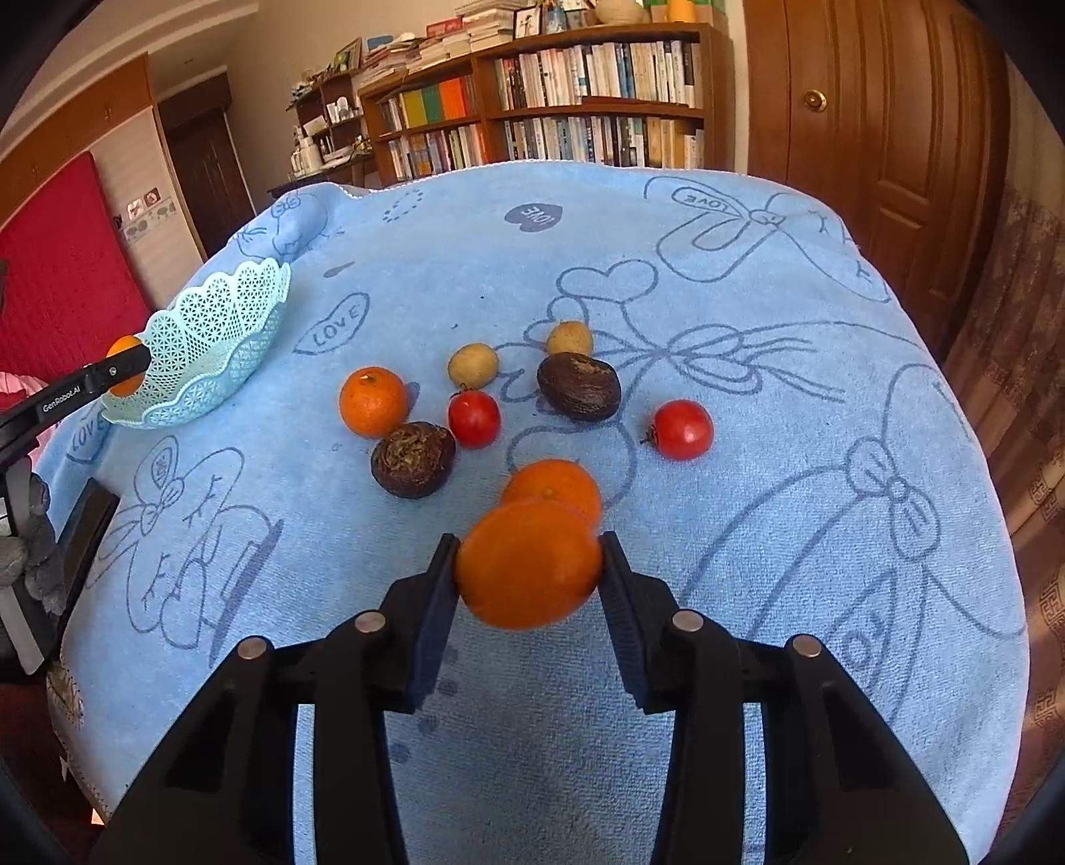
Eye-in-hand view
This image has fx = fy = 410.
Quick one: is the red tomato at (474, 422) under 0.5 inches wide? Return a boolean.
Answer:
False
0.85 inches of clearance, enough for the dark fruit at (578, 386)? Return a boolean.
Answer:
False
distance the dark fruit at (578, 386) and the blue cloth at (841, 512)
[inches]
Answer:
Around 5.5 inches
